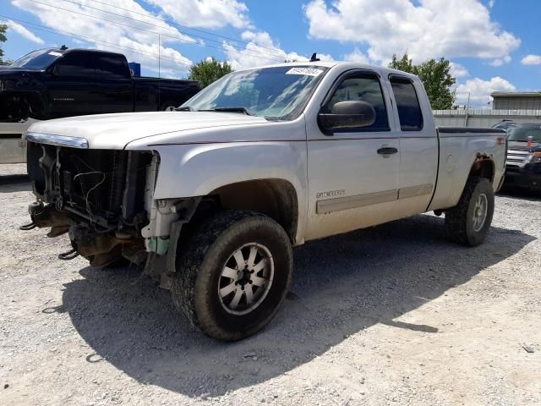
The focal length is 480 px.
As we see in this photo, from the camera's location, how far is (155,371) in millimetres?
2922

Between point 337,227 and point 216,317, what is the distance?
1.46 metres

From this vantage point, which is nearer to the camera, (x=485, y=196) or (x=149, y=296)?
(x=149, y=296)

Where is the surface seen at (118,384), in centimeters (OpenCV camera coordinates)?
(-87, 104, 277)

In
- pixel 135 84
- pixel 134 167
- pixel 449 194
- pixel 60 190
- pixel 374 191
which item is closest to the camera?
pixel 134 167

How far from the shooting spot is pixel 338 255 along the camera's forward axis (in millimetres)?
5375

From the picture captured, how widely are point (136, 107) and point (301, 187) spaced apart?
8.22 m

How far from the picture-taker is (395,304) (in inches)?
159

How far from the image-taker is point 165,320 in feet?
11.8

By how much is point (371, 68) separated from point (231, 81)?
133 cm

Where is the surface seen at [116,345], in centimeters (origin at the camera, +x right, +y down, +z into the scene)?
(-103, 96, 323)

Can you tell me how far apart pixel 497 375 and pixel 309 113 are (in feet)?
7.14

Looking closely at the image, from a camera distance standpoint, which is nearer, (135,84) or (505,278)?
(505,278)

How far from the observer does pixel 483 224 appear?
6109mm

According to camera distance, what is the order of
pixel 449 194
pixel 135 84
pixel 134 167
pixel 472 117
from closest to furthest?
1. pixel 134 167
2. pixel 449 194
3. pixel 135 84
4. pixel 472 117

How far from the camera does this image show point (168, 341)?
10.8ft

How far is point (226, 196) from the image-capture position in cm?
361

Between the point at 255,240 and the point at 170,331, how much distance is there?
0.92 m

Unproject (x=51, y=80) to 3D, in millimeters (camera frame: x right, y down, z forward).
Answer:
(-4297, -2393, 9430)

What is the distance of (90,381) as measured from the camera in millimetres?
2799

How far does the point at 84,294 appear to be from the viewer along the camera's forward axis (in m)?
4.02

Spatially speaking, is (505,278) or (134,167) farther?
(505,278)

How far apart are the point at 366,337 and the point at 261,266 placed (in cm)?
91
